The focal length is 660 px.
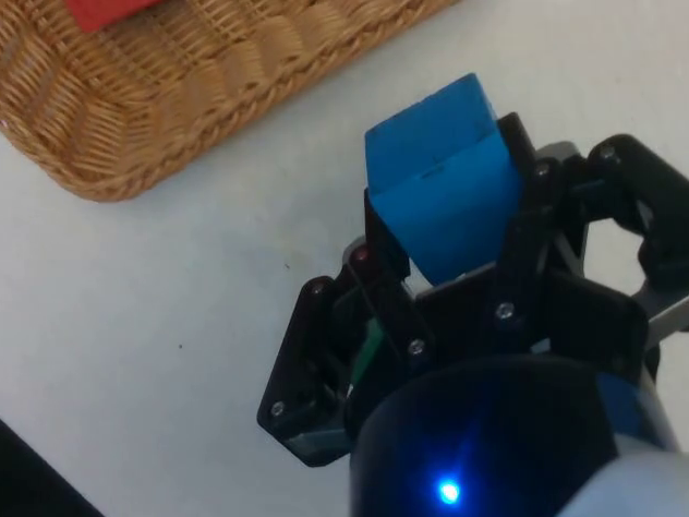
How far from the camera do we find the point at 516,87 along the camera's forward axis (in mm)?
401

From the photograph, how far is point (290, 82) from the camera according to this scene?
1.128 ft

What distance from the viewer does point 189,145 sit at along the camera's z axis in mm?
363

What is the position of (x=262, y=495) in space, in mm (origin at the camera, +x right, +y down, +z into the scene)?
(-72, 209, 583)

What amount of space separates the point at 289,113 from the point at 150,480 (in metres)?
0.355

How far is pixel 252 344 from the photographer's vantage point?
1.648 feet

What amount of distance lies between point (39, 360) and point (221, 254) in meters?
0.181

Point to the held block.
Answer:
(442,178)

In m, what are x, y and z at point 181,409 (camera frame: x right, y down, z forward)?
(-0.132, 0.122, 0.537)

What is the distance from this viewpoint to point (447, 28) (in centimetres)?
38.6

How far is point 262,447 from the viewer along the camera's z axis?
0.555 meters

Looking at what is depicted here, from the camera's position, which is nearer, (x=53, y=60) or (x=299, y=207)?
(x=53, y=60)

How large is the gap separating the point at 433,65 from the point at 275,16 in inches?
3.79

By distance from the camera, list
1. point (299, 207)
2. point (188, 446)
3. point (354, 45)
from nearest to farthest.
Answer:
point (354, 45)
point (299, 207)
point (188, 446)

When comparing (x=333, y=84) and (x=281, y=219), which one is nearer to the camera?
(x=333, y=84)

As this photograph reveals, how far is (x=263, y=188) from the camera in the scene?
439 mm

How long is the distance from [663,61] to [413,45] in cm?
14.5

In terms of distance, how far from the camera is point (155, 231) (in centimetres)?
45.9
